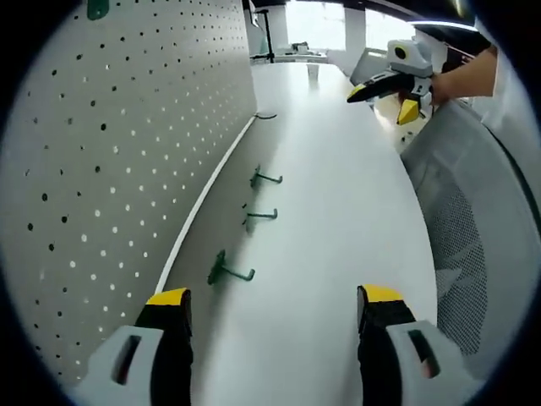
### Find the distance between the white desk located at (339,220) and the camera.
Around 0.22 m.

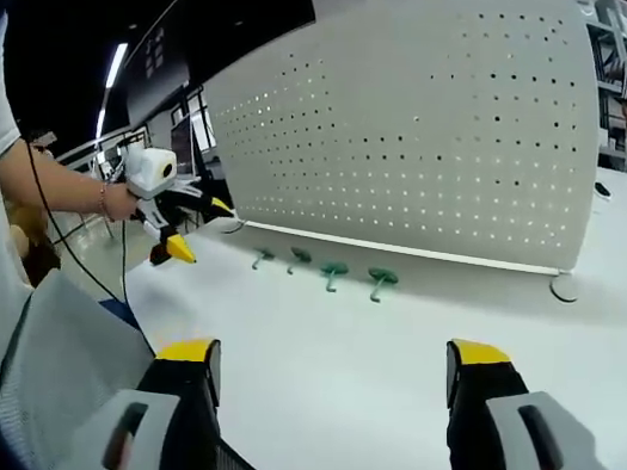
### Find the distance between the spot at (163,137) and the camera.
Around 4.19 m.

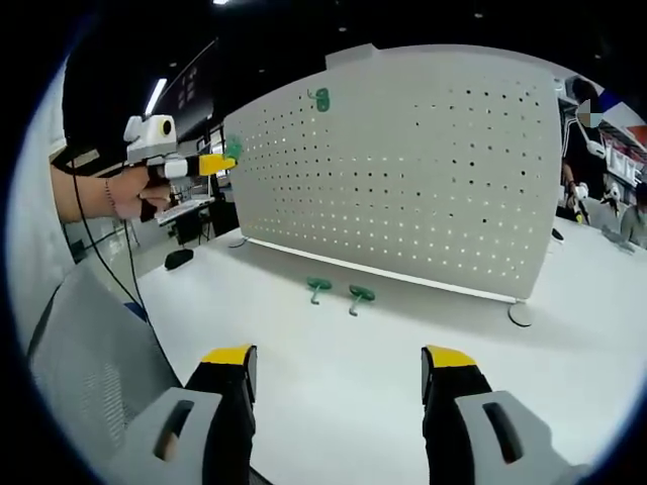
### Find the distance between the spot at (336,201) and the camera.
Around 0.38 m.

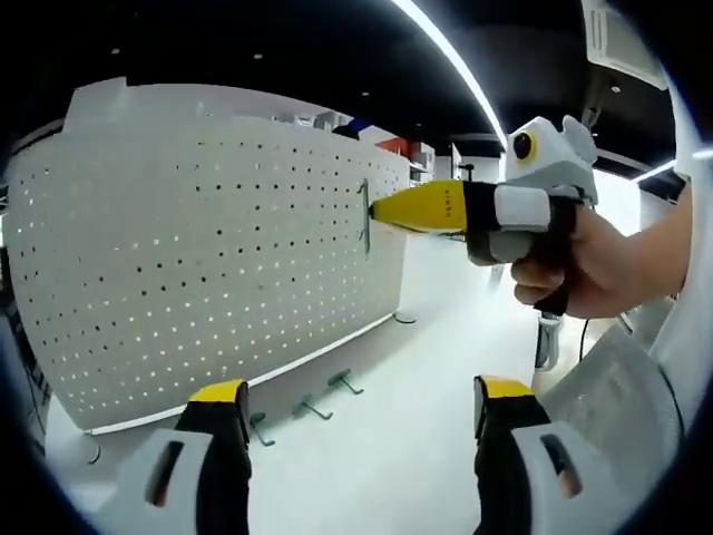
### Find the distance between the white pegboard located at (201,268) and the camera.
Around 0.22 m.

